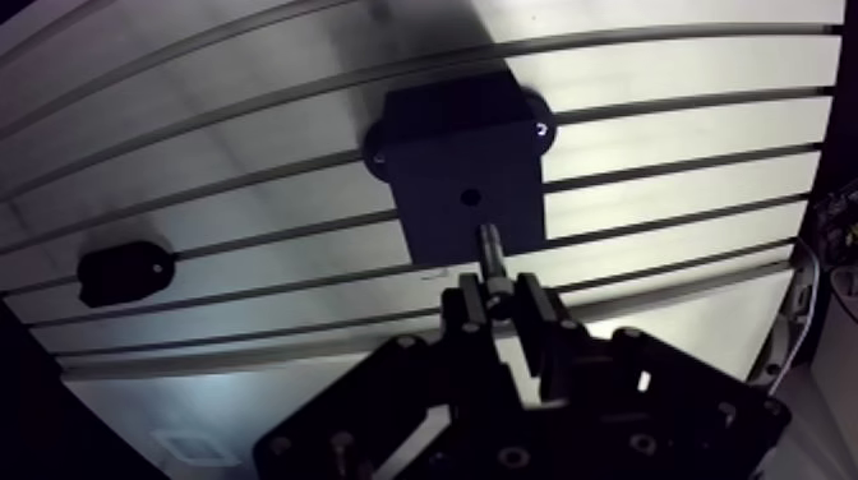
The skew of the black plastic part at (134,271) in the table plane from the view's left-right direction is 8°.
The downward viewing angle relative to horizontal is 51°.
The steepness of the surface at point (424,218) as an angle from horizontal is 2°.
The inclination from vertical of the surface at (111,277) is 58°.
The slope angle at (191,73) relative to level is 0°.
